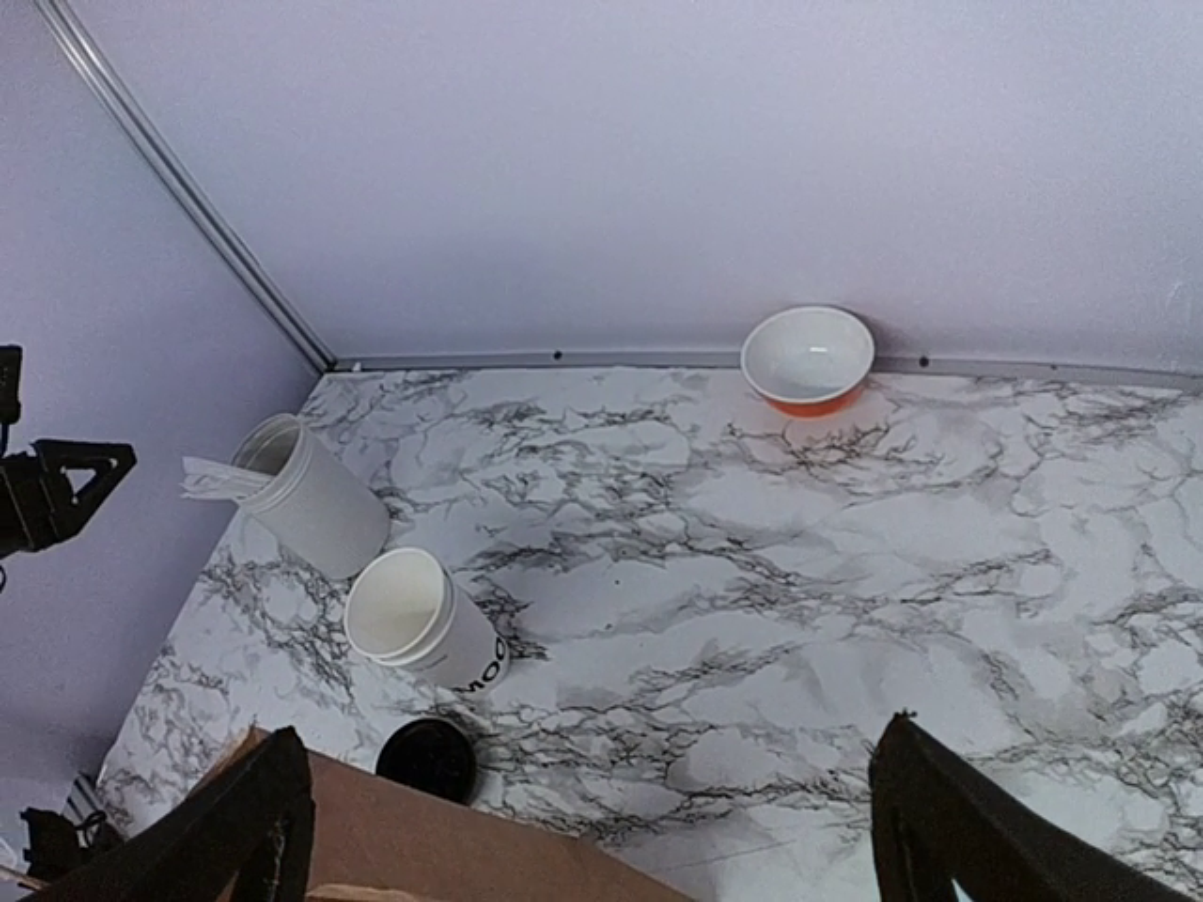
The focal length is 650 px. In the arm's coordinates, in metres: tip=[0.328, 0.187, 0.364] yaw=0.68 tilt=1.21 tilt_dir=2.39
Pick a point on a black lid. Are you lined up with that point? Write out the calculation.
Black lid: at (427, 756)
Where the gripper would land if lowered vertically: (787, 869)
Error right in the image: about -0.269 m
Error up in the image: about 0.107 m
Image right, in the arm's axes = (cos(yaw), sin(yaw)) = (cos(0.68), sin(0.68)) = (0.778, 0.629)
Image up, in the arm's axes = (-sin(yaw), cos(yaw)) = (-0.629, 0.778)
Move = error right * image right + error up * image up = -0.269 * (0.778, 0.629) + 0.107 * (-0.629, 0.778) = (-0.277, -0.086) m
New position = tip + move = (0.328, 0.187) + (-0.277, -0.086) = (0.051, 0.101) m
Length of the move = sqrt((-0.277)^2 + (-0.086)^2) = 0.290 m
Lined up (within 0.02 m)? 0.290 >= 0.02, so no
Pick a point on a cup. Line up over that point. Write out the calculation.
Cup: at (410, 621)
Where the gripper would land if lowered vertically: (787, 869)
Error right in the image: about -0.231 m
Error up in the image: about 0.182 m
Image right, in the arm's axes = (cos(yaw), sin(yaw)) = (cos(0.68), sin(0.68)) = (0.778, 0.629)
Image up, in the arm's axes = (-sin(yaw), cos(yaw)) = (-0.629, 0.778)
Move = error right * image right + error up * image up = -0.231 * (0.778, 0.629) + 0.182 * (-0.629, 0.778) = (-0.294, -0.004) m
New position = tip + move = (0.328, 0.187) + (-0.294, -0.004) = (0.034, 0.183) m
Length of the move = sqrt((-0.294)^2 + (-0.004)^2) = 0.294 m
Already lined up (within 0.02 m)? 0.294 >= 0.02, so no
